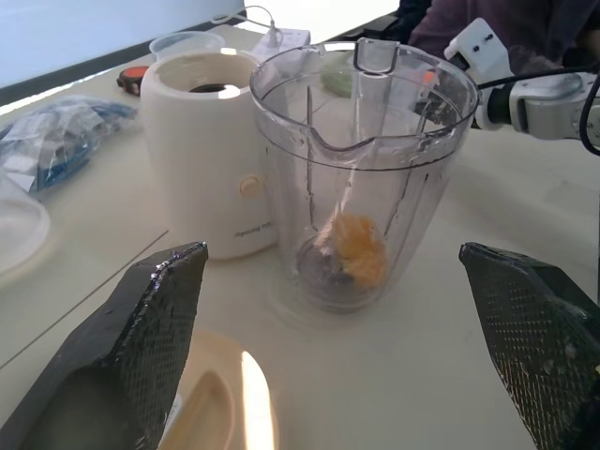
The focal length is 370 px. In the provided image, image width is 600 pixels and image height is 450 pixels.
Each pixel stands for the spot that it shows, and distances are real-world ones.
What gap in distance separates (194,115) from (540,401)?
0.25m

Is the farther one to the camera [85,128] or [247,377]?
[85,128]

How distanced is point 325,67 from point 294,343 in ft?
0.68

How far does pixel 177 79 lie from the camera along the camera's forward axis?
0.994ft

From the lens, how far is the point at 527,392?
0.237 ft

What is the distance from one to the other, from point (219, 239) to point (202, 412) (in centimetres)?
13.8

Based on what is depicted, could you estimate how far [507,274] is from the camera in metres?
0.08

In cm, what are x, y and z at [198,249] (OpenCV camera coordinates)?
(-2.5, 0.6, 9.4)

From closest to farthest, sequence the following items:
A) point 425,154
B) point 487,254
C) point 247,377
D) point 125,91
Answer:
point 487,254 < point 425,154 < point 247,377 < point 125,91

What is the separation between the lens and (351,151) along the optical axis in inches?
6.88

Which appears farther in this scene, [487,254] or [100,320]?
[487,254]

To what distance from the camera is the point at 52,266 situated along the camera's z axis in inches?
13.57

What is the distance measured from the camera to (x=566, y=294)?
0.219ft

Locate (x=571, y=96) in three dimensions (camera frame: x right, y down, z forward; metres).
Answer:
(0.244, -0.116, 0.327)

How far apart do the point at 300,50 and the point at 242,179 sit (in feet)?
0.34

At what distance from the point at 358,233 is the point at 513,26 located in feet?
2.75

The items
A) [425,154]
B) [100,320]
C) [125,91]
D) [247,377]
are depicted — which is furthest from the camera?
[125,91]

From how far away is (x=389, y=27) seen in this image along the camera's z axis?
1.07 metres

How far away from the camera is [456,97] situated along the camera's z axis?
21.9cm

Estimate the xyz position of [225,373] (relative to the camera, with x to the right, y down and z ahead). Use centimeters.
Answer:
(-4.9, 10.0, 24.9)

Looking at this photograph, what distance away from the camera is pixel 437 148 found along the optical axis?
0.18 meters

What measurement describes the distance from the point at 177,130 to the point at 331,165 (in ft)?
0.45

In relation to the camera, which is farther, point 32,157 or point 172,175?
point 32,157
